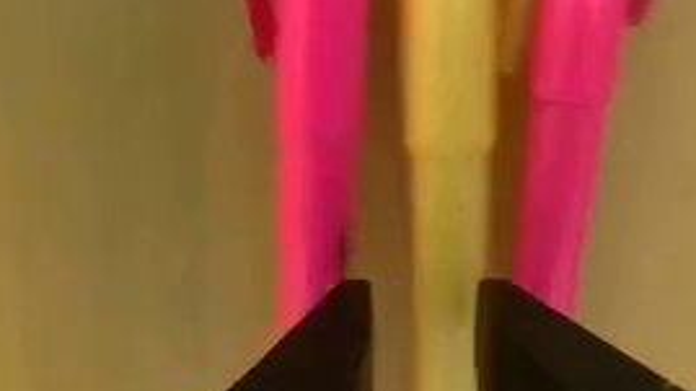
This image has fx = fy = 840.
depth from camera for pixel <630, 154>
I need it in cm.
12.0 centimeters

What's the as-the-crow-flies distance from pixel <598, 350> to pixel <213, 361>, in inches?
2.6 inches

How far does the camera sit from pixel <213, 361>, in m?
0.128 meters

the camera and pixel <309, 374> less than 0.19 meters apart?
Yep

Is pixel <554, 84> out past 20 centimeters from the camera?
Nope

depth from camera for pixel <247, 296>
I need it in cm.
12.5 centimeters

